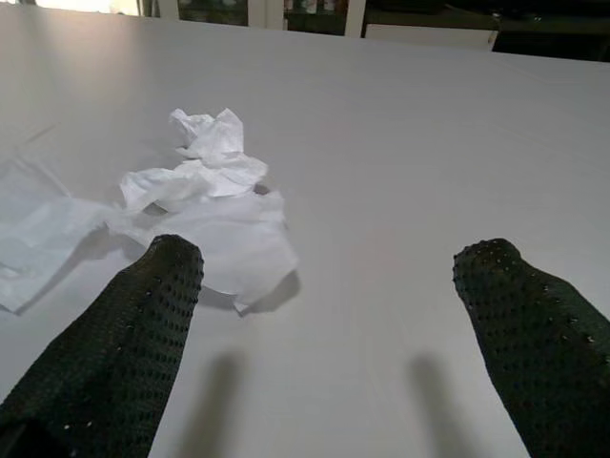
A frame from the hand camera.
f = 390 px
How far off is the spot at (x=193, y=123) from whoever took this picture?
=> 9.5 inches
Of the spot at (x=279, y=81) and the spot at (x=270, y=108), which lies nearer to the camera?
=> The spot at (x=270, y=108)
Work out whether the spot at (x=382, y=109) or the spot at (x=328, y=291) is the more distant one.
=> The spot at (x=382, y=109)
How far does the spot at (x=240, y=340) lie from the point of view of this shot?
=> 6.4 inches
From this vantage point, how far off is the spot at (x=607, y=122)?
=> 15.0 inches
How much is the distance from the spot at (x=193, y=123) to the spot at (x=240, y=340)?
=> 5.6 inches
